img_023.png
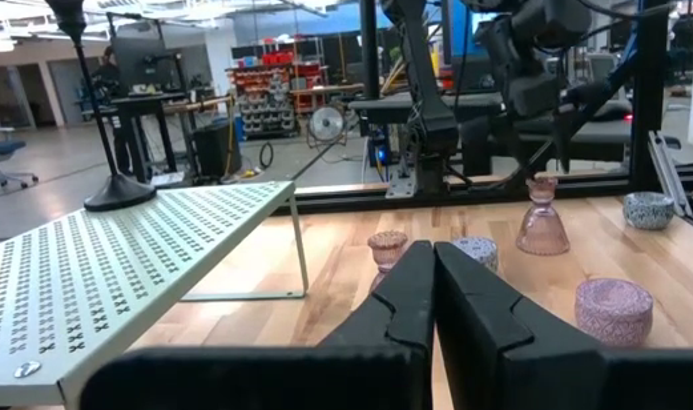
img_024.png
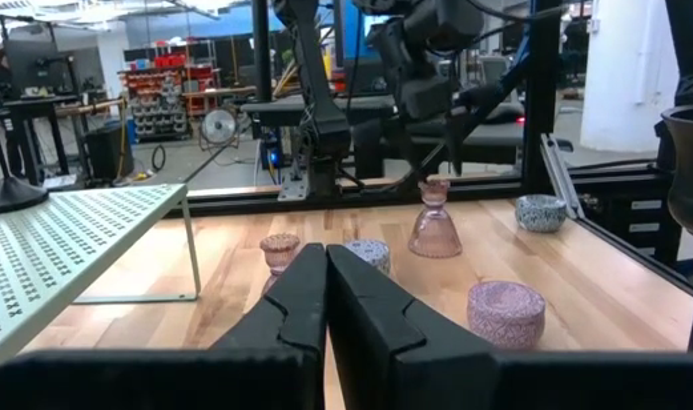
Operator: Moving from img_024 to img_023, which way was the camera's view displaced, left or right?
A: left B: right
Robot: A
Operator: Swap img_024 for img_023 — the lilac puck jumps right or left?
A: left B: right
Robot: B
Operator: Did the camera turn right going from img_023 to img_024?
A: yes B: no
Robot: A
